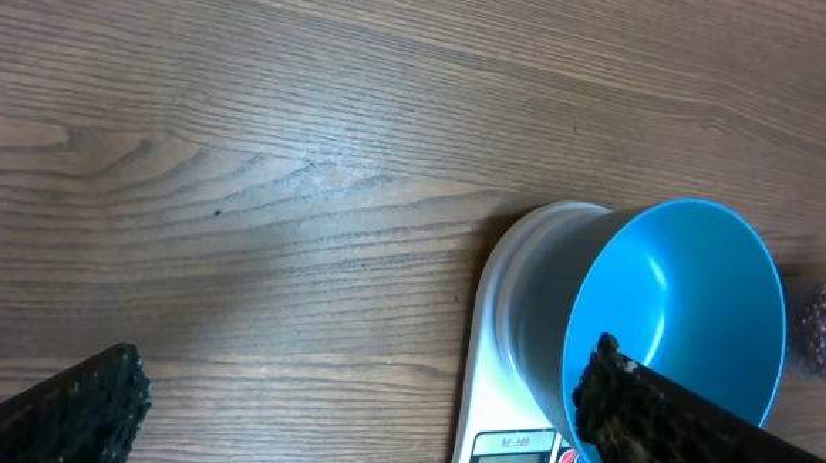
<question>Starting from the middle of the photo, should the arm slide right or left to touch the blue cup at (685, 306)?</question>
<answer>right</answer>
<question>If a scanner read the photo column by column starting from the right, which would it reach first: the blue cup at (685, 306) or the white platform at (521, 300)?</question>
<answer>the blue cup</answer>
